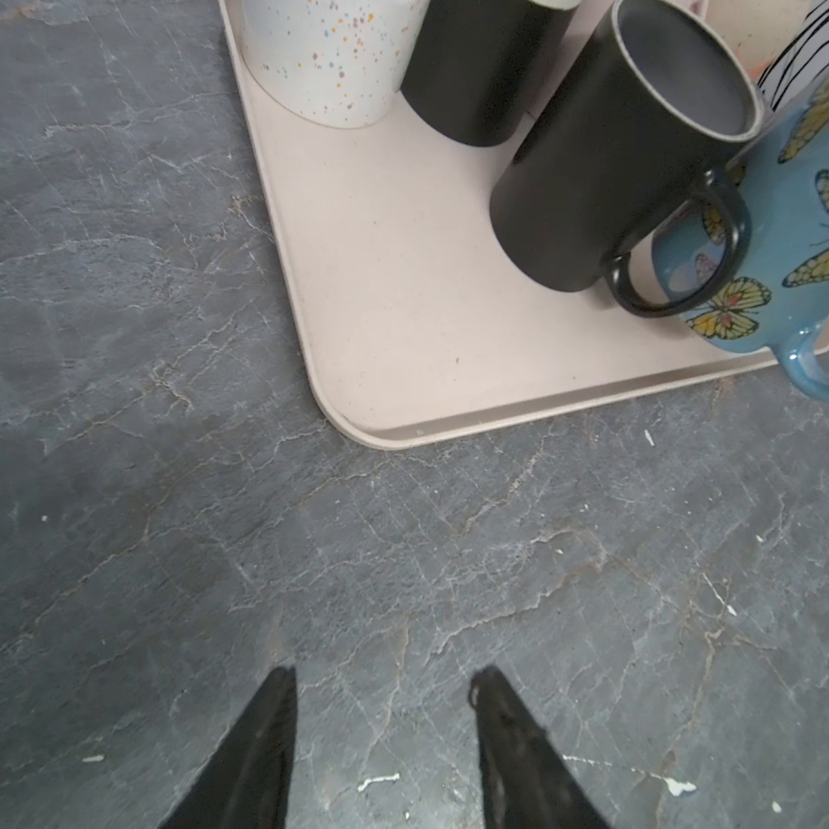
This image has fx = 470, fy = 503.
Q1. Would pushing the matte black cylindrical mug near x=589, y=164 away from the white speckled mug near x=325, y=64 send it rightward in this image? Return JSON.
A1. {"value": "yes"}

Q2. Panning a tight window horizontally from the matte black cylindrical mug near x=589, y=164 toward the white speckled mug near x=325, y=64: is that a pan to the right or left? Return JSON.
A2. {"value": "left"}

